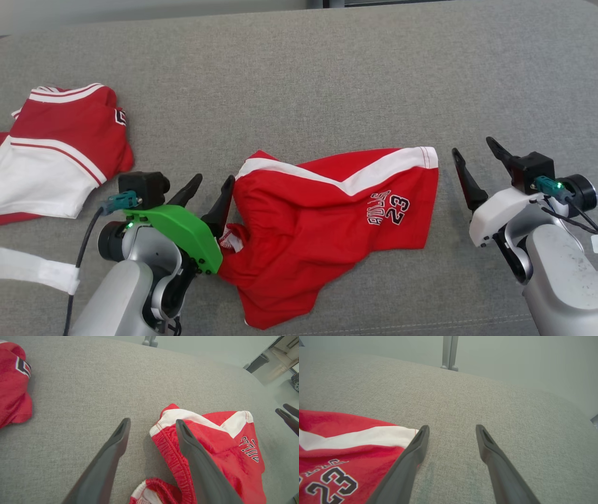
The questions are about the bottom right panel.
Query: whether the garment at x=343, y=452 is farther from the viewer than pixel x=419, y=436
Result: Yep.
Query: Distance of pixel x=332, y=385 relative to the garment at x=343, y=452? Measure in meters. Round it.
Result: 0.18 m.
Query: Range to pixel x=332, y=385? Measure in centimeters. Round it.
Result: 21 cm.
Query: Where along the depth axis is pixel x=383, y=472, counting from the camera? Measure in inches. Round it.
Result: 5 in.
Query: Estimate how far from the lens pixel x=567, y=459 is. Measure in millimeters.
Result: 168 mm.
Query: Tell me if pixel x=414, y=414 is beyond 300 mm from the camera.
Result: Nope.
